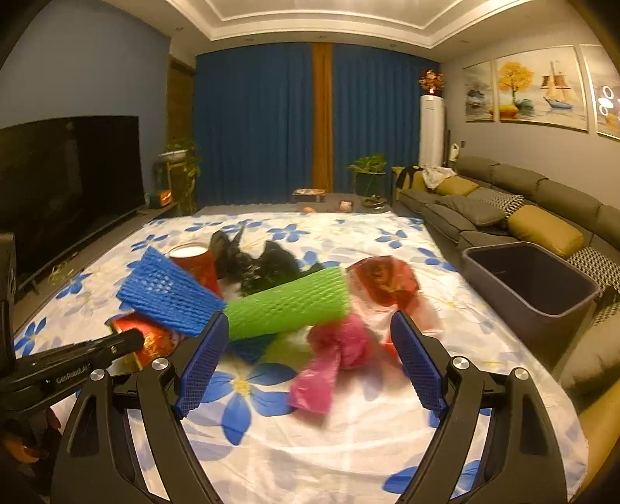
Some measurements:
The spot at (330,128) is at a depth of 2.91 m.
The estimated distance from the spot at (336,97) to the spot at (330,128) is 0.47 m.
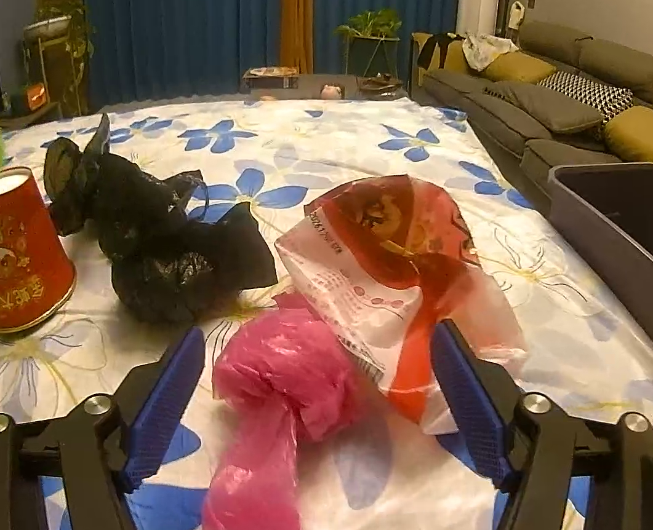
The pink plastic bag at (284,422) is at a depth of 0.13 m.
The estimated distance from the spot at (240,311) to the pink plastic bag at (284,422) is 0.09 m.
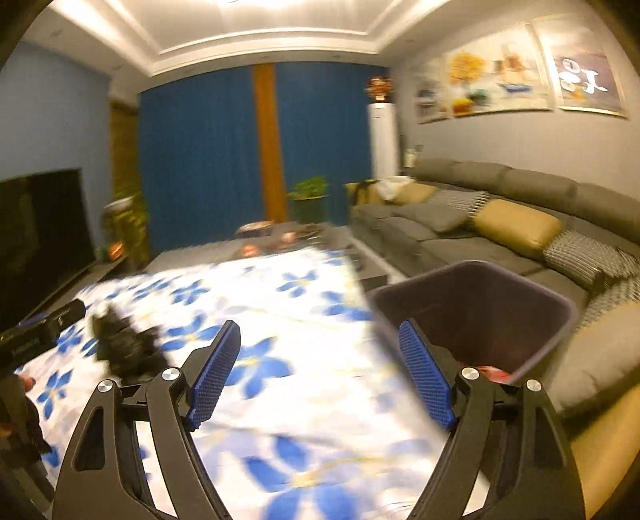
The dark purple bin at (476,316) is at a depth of 0.37 m.
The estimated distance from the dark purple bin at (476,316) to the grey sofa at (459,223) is 1.41 m.
